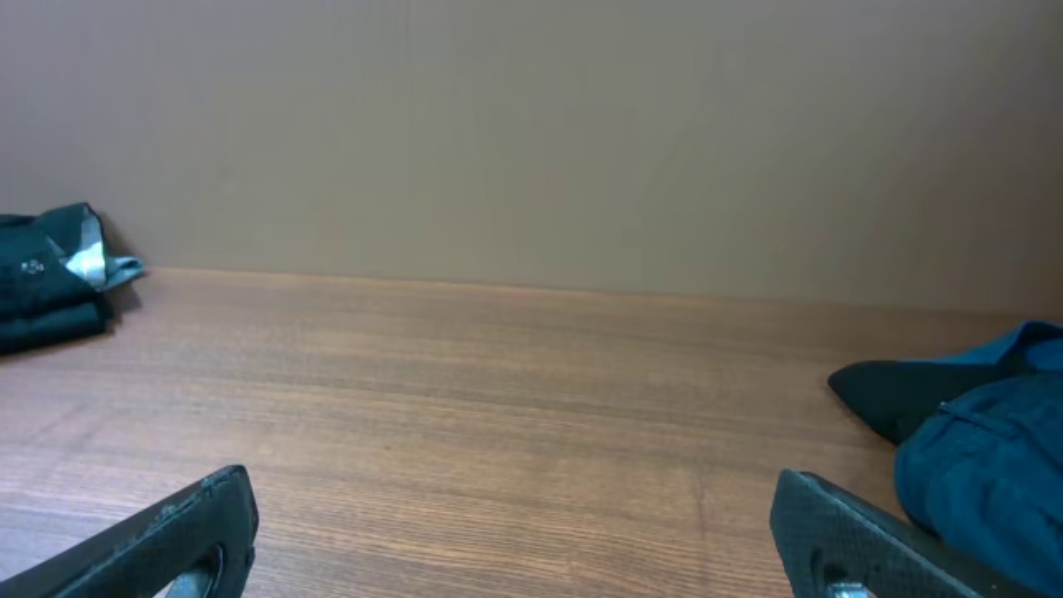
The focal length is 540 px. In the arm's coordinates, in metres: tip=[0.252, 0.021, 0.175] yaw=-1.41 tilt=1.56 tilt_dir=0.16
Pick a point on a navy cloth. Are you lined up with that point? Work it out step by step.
Navy cloth: pixel (980, 462)
Spot straight below the gripper: below the picture
Offset right in the picture ~ 0.253 m
Offset up in the picture ~ 0.163 m
Picture right, in the arm's axes = (cos(yaw), sin(yaw)) = (cos(-1.41), sin(-1.41)) = (0.160, -0.987)
Picture up, in the arm's axes = (-sin(yaw), cos(yaw)) = (0.987, 0.160)
Move = offset right * picture right + offset up * picture up = 0.253 * (0.160, -0.987) + 0.163 * (0.987, 0.160) = (0.201, -0.224) m
Target = tip + move = (0.252, 0.021) + (0.201, -0.224) = (0.453, -0.203) m
Distance to move = sqrt(0.201**2 + (-0.224)**2) = 0.301 m
Lined up (within 0.02 m)? 0.301 >= 0.02, so no
